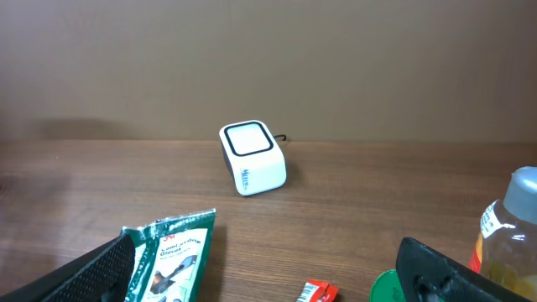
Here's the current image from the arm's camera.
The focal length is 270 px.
Query: Could a parallel gripper set to 4 cm close around the white scanner?
[A] No
[B] Yes
Result: [A]
Query: How much distance separates the camera from the small bottle?
[A] 61.6 cm
[B] 41.0 cm
[C] 18.2 cm
[D] 27.3 cm
Result: [C]
Query: depth check: the green packet vs the white scanner, which is farther
[A] the white scanner
[B] the green packet
Result: [A]
Query: What is the Euclidean distance between the white scanner @ column 251, row 159 and the small bottle @ column 508, row 226?
[A] 15.3 cm
[B] 143.3 cm
[C] 68.0 cm
[D] 32.3 cm
Result: [D]
